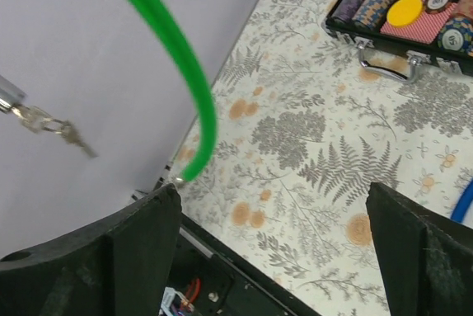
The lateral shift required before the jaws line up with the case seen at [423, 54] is 186 mm right.
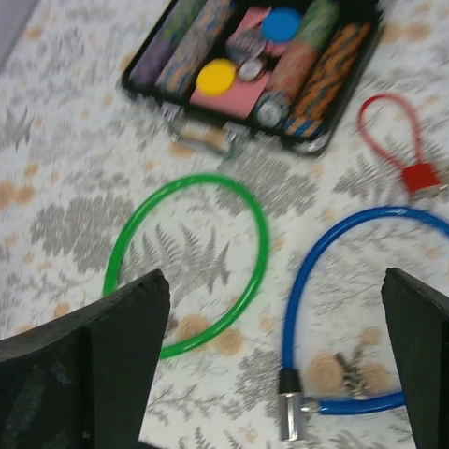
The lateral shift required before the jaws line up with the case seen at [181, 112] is 117 mm left.
